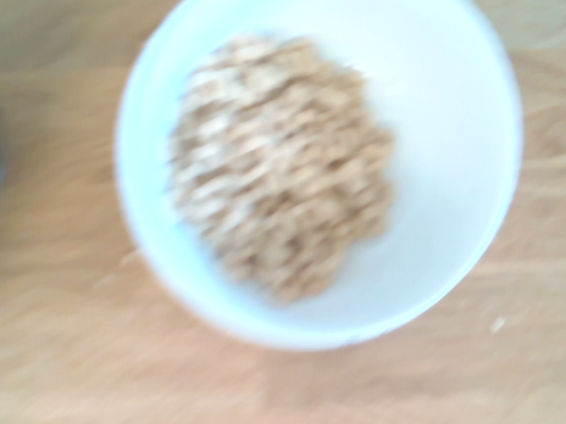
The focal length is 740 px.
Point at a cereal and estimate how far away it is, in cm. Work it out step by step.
Pixel: (279, 160)
Opposite edges: (206, 62), (351, 246)
Size in the image = √((351 - 206)² + (246 - 62)²) = 234 px
Physical size ≈ 10.2 cm
Depth = focal length · physical size / size in the image = 740 · 10.2 / 234 = 32.3 cm
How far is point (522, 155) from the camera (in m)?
0.336
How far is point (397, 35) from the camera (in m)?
0.317
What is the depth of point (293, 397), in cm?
31.8
